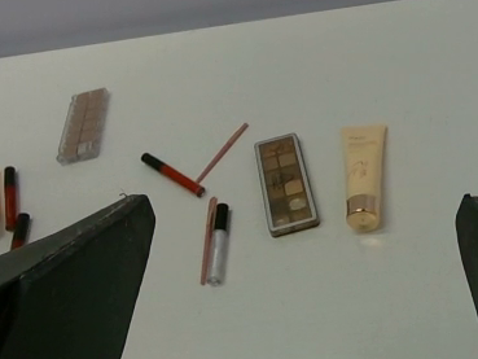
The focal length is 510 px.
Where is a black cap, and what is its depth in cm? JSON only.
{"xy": [220, 223], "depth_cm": 53.4}
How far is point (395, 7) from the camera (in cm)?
75.4
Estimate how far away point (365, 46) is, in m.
0.704
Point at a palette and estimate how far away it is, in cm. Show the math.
Pixel: (284, 178)
Edges: (262, 190), (308, 178)
Size in pixels = √((308 − 262)² + (190 − 178)²) = 48 px
Actual size ≈ 5.1 cm
Depth = focal length × actual size / size in pixels = 510 × 5.1 / 48 = 54.2 cm
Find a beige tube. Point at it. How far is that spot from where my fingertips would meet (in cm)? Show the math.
Where the fingertips would meet: at (301, 206), depth ≈ 14.9 cm
Beige tube: at (362, 141), depth ≈ 56.9 cm
Ahead = object depth − fingertip depth = 56.9 − 14.9 = 42.0 cm
Right of the fingertips ≈ 6.8 cm
Down from the fingertips ≈ -1.2 cm
Distance = √(ahead² + right² + down²) = √(42.0² + 6.8² + (-1.2)²) = 42.6 cm
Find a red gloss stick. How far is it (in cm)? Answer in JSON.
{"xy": [154, 162], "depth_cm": 61.0}
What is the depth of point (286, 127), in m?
0.624
